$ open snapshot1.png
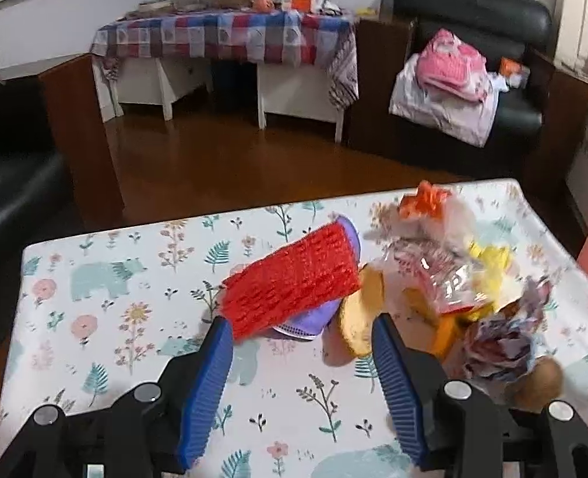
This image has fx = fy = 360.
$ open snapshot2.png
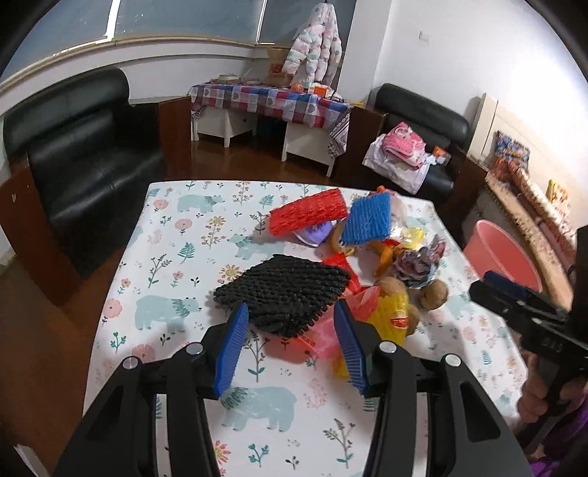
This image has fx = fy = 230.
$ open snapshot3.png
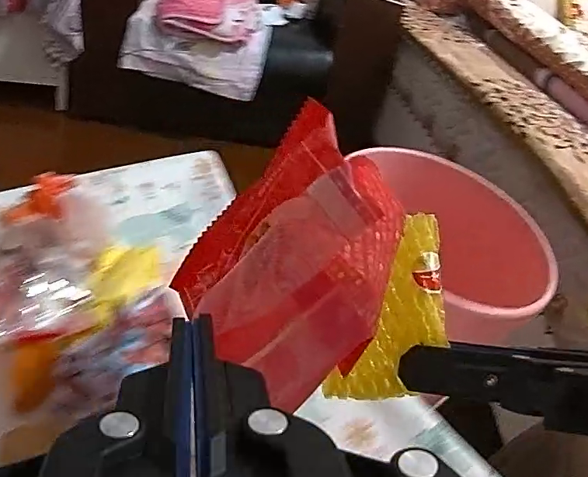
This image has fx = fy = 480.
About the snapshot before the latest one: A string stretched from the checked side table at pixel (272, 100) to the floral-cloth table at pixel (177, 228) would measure 140 cm.
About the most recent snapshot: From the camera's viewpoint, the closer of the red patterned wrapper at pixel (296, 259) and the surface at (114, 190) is the red patterned wrapper at pixel (296, 259).
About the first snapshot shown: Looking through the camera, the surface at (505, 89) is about 112 cm away.
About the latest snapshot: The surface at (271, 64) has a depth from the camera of 126 cm.
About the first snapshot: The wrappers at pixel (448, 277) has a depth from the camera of 21 cm.
